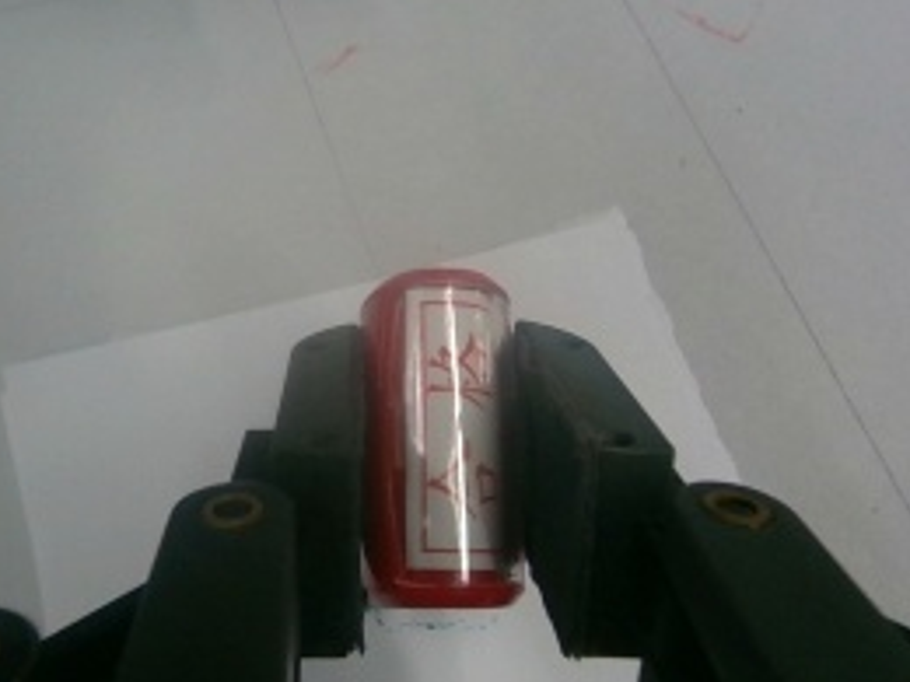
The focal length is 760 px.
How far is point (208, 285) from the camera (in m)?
0.171
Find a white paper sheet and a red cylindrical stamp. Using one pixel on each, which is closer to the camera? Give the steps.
White paper sheet: pixel (131, 410), depth: about 15.9 cm
Red cylindrical stamp: pixel (435, 316), depth: about 9.6 cm
Comparison: 9.6 < 15.9
Closer to the camera: red cylindrical stamp
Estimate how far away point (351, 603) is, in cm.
7.8
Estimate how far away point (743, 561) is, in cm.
6.3
